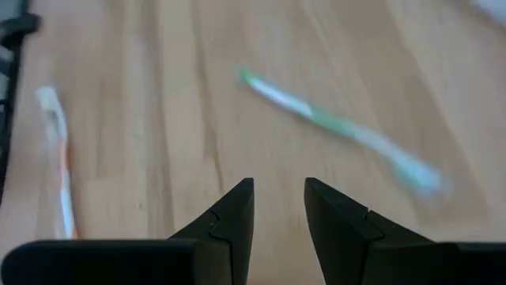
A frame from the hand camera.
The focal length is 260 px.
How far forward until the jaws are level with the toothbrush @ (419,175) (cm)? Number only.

7.2

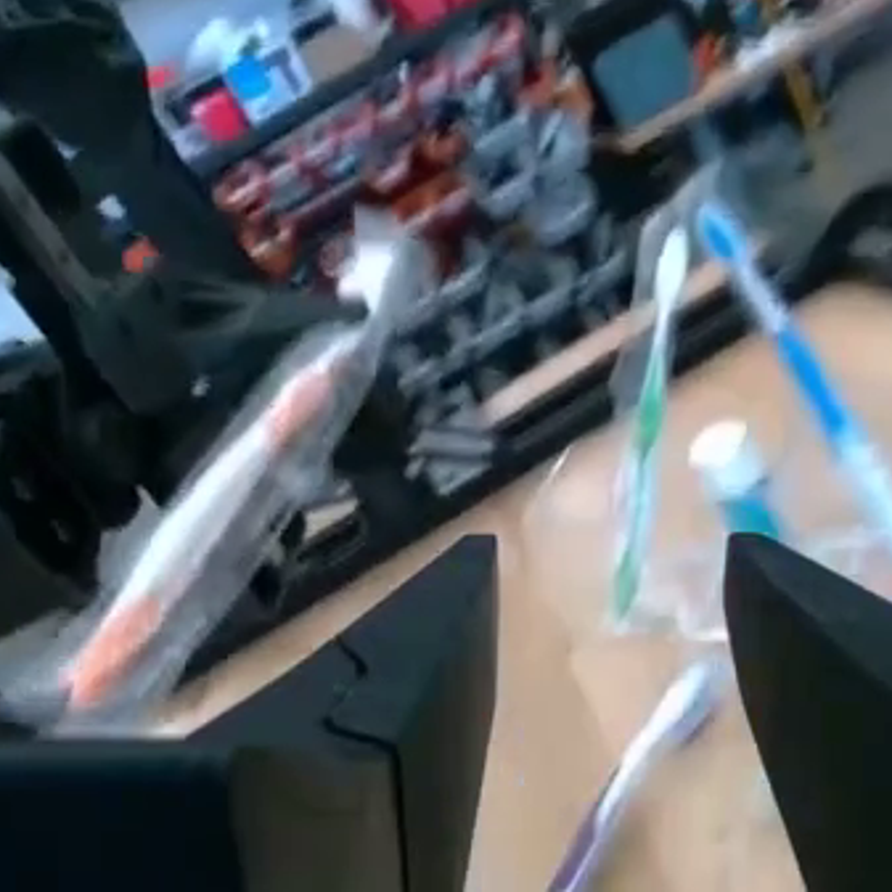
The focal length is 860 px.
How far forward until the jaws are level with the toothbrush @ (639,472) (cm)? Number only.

27.4

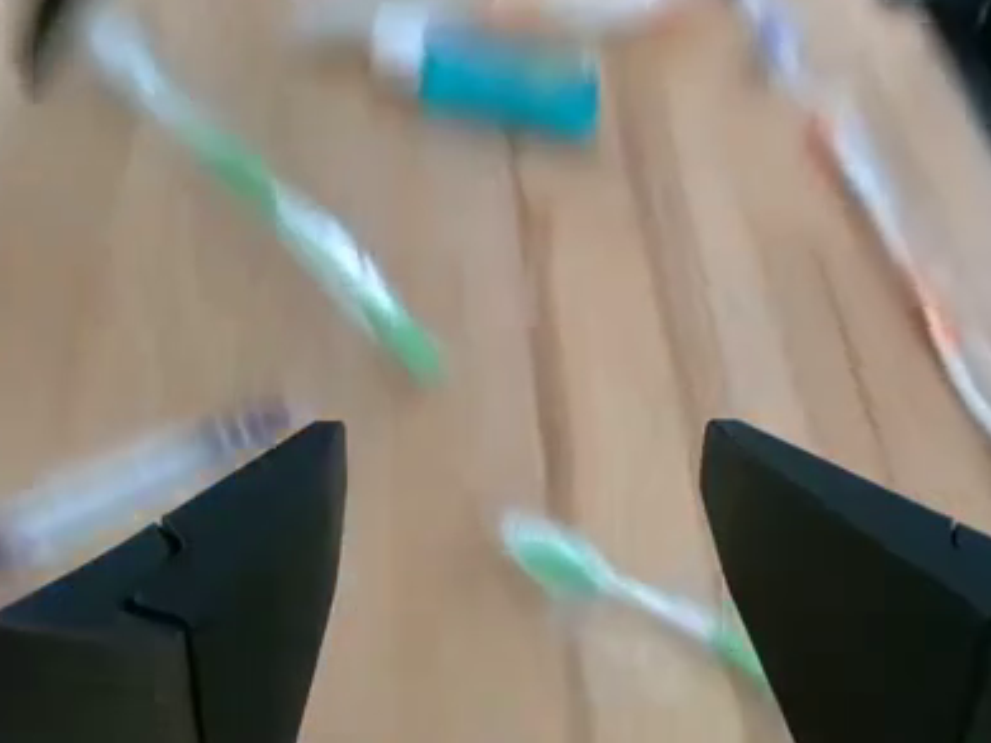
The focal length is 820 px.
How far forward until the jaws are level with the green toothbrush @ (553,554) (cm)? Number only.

9.8

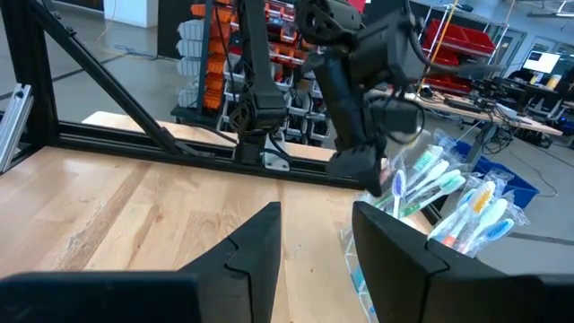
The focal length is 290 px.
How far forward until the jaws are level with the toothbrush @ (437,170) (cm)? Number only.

22.9

